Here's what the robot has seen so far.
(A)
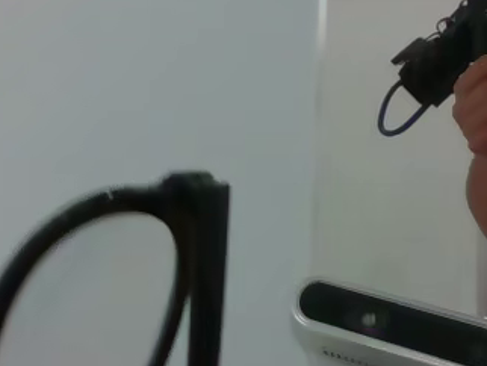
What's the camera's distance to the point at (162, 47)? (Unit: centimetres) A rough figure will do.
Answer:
~81 cm
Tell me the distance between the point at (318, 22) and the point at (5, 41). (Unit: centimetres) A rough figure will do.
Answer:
~28 cm
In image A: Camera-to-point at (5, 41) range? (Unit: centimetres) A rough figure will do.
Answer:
~83 cm
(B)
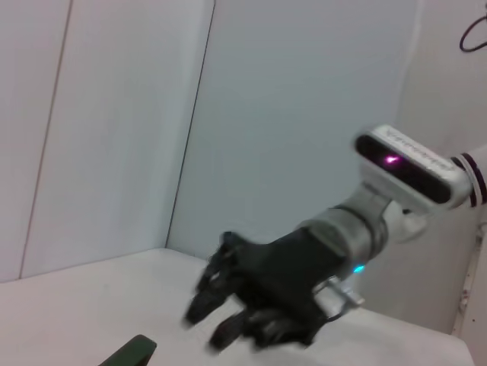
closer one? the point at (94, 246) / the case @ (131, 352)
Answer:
the case @ (131, 352)
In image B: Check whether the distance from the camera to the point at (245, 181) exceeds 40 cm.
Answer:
yes
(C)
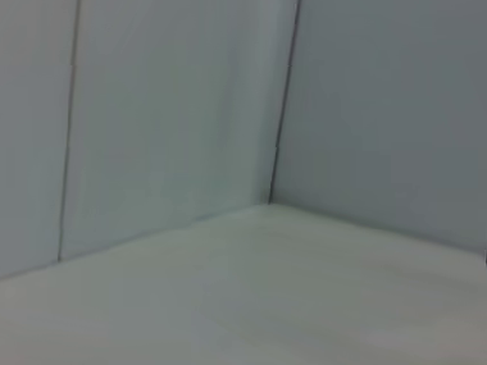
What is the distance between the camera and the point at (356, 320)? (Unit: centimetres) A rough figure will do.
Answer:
~62 cm
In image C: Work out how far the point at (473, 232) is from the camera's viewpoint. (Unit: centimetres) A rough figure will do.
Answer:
~87 cm
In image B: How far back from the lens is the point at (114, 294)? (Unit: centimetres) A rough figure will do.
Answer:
~65 cm
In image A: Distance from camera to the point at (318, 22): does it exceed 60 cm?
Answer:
yes
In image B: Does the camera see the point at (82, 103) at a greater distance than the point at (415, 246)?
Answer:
no
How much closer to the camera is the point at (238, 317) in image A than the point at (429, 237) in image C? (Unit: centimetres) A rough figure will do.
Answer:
13 cm
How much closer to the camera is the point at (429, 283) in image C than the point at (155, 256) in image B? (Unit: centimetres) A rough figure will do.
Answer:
15 cm
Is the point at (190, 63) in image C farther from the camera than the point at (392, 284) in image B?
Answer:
no
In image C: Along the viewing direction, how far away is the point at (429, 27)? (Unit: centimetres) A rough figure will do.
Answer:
~86 cm
